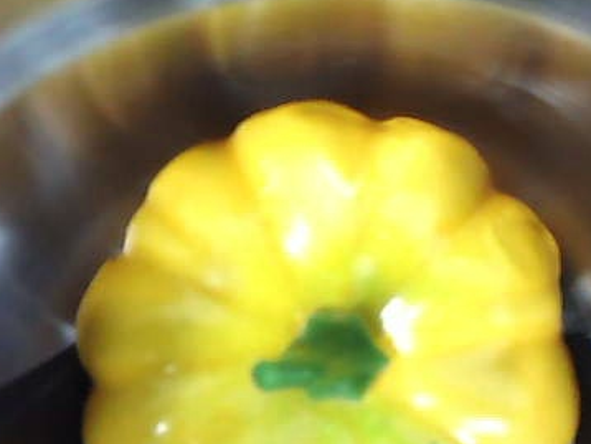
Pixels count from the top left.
What is the Euclidean distance from the gripper fingertips to the yellow pumpkin, in inches? No need to be exact.
1
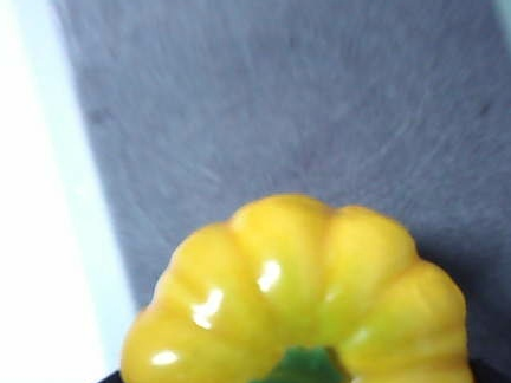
What is the Euclidean distance from the gripper fingertips to the pumpkin, in inches? No need to be exact.
1
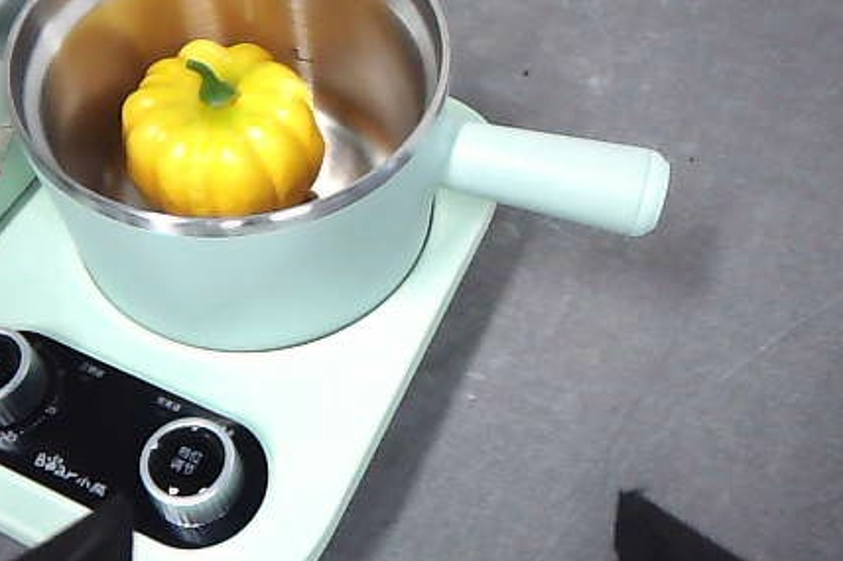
What is the Euclidean distance from the gripper fingertips to the yellow ribbed pumpkin at (221, 124), in inches? No need to be exact.
10
